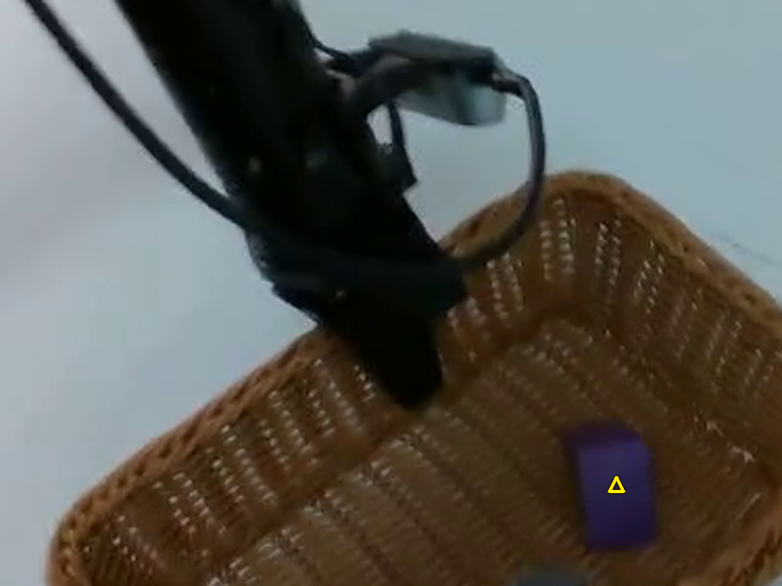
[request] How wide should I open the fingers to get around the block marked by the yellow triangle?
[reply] 33 millimeters.
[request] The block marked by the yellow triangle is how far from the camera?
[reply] 544 millimeters.
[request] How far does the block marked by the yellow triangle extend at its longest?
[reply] 58 millimeters.
